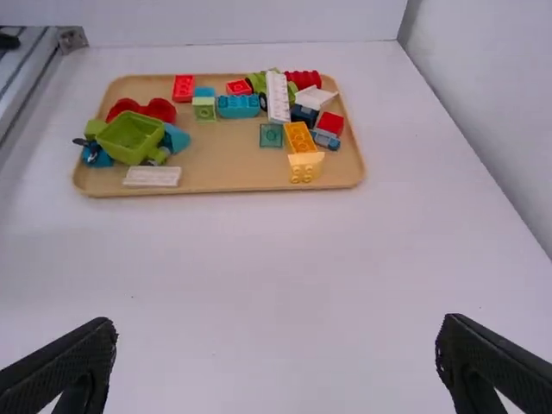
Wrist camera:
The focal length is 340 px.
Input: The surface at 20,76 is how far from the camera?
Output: 52.3 cm
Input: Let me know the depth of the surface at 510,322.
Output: 34.3 cm
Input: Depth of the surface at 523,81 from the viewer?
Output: 44.6 cm
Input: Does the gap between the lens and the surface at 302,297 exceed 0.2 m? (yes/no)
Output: yes
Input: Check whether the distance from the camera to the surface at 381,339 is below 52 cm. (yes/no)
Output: yes
